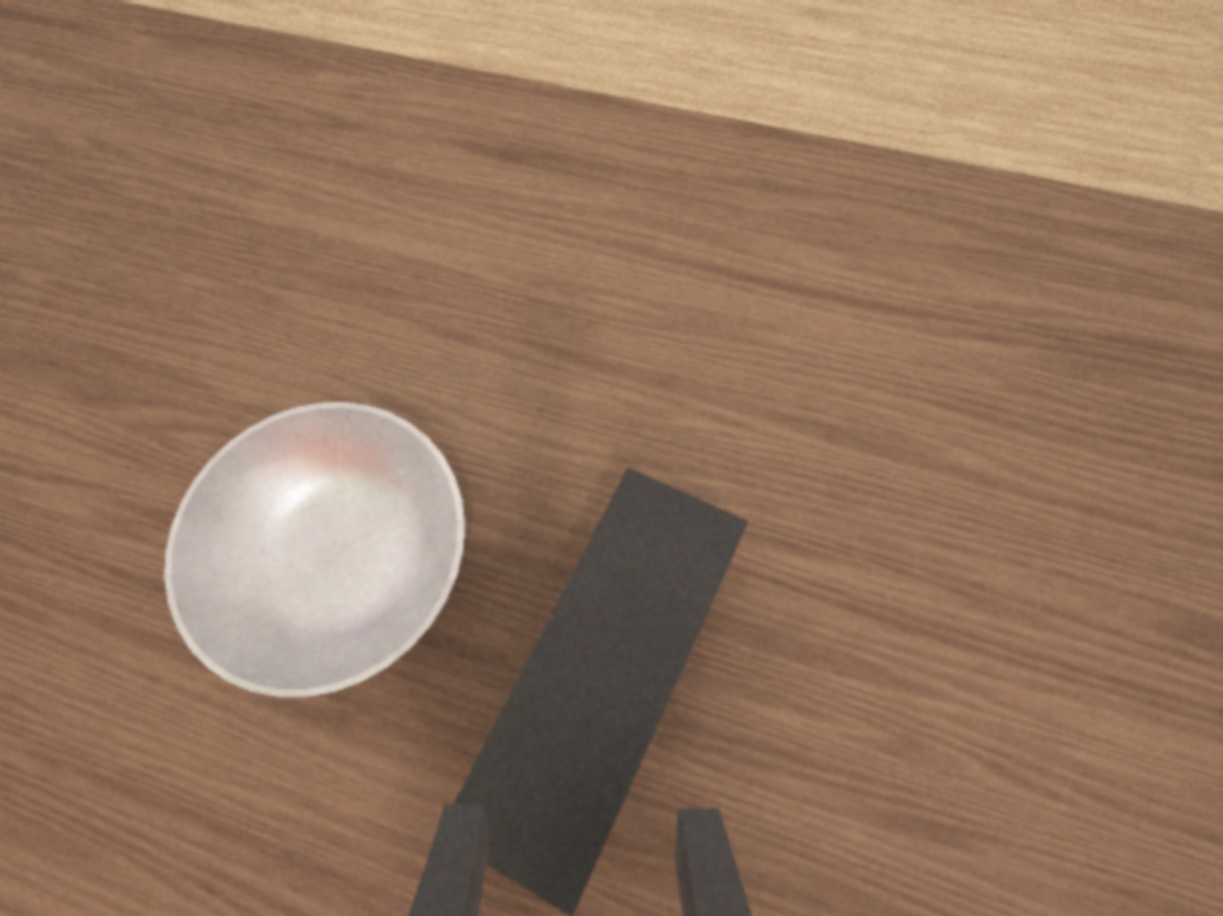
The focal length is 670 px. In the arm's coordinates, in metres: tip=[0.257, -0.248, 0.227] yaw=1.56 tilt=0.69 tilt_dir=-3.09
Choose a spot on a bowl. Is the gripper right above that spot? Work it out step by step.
Bowl: pixel (314, 548)
Spot straight below the gripper: (600, 776)
Gap right in the image ~ -0.152 m
Gap up in the image ~ 0.103 m
Image right, in the arm's axes = (cos(yaw), sin(yaw)) = (cos(1.56), sin(1.56)) = (0.011, 1.000)
Image up, in the arm's axes = (-sin(yaw), cos(yaw)) = (-1.000, 0.011)
Move = gap right * image right + gap up * image up = -0.152 * (0.011, 1.000) + 0.103 * (-1.000, 0.011) = (-0.105, -0.151) m
Goal = tip + move = (0.257, -0.248) + (-0.105, -0.151) = (0.152, -0.399) m
Distance to move = sqrt((-0.105)**2 + (-0.151)**2) = 0.184 m
Lined up (within 0.02 m)? 0.184 >= 0.02, so no
